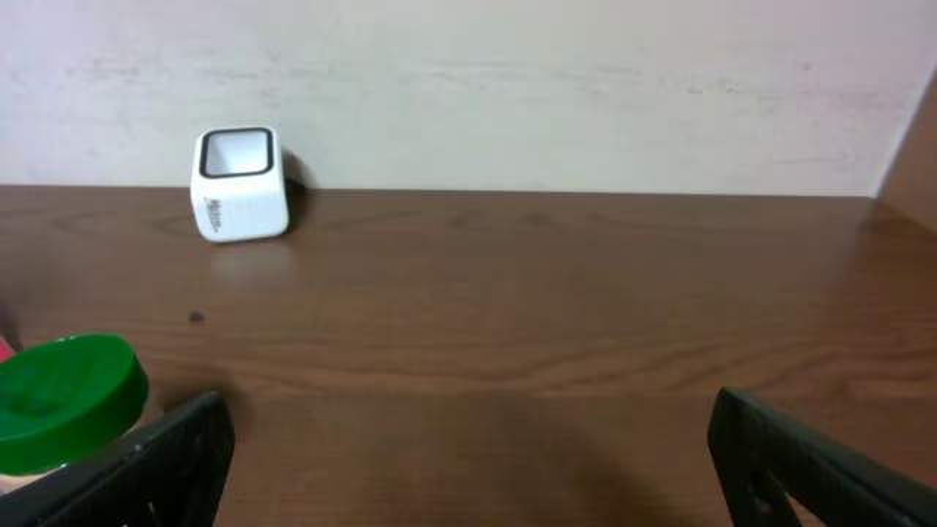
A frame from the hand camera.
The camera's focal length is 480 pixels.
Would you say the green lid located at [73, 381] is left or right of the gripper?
left

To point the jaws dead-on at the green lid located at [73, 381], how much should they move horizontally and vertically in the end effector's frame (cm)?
left: 17.5, then down: 6.5

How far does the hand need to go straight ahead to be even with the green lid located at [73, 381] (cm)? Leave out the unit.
9.6

